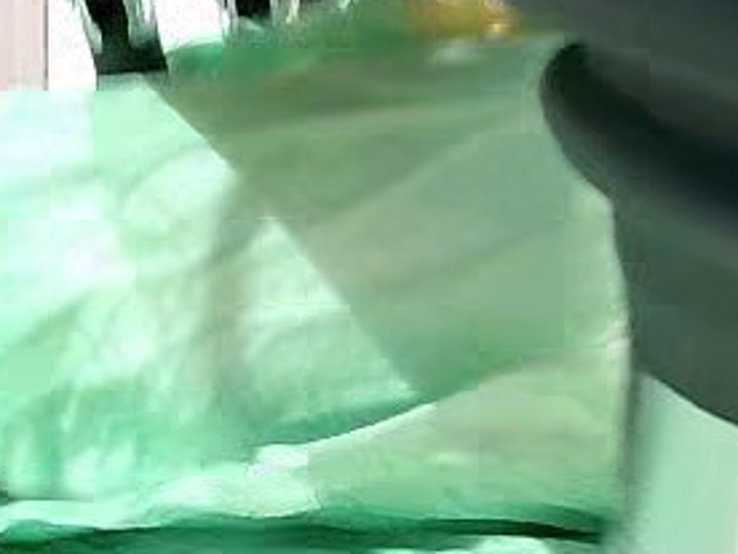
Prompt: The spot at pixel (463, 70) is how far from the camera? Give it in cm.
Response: ~12.2 centimetres.

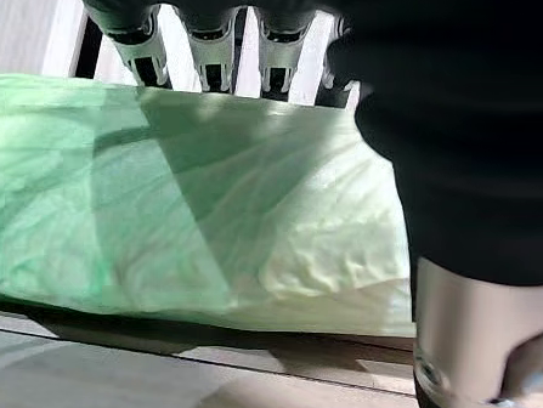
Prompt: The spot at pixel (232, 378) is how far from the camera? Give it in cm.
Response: ~9.6 centimetres.

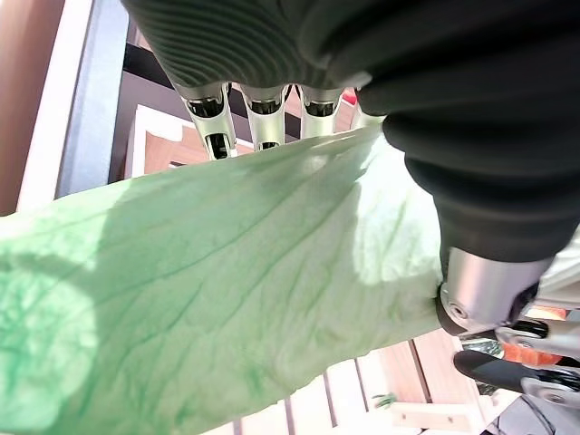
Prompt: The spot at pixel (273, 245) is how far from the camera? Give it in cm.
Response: ~13.2 centimetres.

